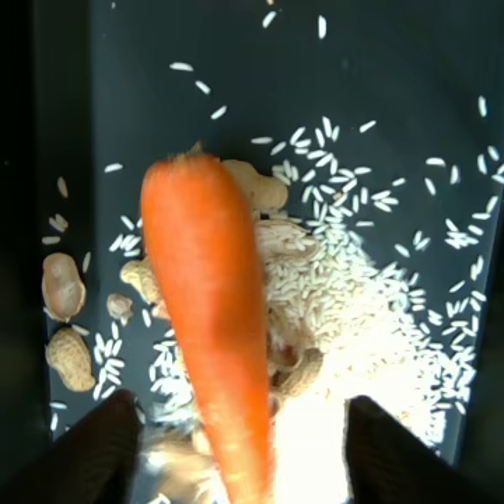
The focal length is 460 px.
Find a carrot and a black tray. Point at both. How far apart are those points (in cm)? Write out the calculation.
Carrot: pixel (196, 217), depth ≈ 12.3 cm
Black tray: pixel (60, 86), depth ≈ 14.3 cm
Offset across the image ≈ 6.3 cm
Depth offset = 14.3 − 12.3 = 2.0 cm
Distance = √(offset across the image² + depth offset²) = √(6.3² + 2.0²) = 6.6 cm
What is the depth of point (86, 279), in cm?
15.6
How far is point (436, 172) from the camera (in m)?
0.16
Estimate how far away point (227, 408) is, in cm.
13.6
